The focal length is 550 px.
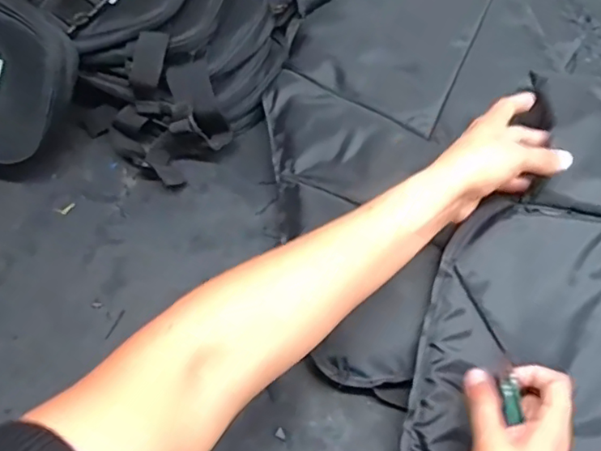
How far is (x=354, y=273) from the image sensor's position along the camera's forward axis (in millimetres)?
354

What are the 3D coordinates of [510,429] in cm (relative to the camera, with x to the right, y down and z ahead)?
(15.0, 14.5, 37.3)

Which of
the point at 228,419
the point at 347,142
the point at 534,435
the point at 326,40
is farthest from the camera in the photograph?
the point at 326,40

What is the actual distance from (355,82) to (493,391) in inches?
12.86

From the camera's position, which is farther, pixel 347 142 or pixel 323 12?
pixel 323 12

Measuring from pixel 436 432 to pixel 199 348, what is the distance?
8.55 inches

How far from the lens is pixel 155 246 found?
1.838ft

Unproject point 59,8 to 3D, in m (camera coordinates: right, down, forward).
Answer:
(-0.231, -0.209, 0.579)

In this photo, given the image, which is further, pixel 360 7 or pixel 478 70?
pixel 360 7

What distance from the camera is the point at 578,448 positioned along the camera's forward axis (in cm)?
41.1

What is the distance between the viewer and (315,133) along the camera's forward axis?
1.848ft

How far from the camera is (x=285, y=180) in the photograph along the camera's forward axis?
1.827 feet

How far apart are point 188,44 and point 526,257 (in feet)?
1.242

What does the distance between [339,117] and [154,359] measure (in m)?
0.332

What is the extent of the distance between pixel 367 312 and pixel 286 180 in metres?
0.162

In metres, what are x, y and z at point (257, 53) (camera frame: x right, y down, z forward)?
(-0.041, -0.178, 0.597)

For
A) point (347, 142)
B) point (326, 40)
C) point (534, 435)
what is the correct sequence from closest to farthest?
point (534, 435)
point (347, 142)
point (326, 40)

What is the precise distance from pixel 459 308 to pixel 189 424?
243 millimetres

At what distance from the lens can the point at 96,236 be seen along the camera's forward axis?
0.566 metres

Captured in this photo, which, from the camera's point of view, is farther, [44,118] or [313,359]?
[44,118]

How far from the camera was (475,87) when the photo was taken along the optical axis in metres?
0.538

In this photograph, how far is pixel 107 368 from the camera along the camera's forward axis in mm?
297

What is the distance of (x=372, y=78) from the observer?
22.07 inches
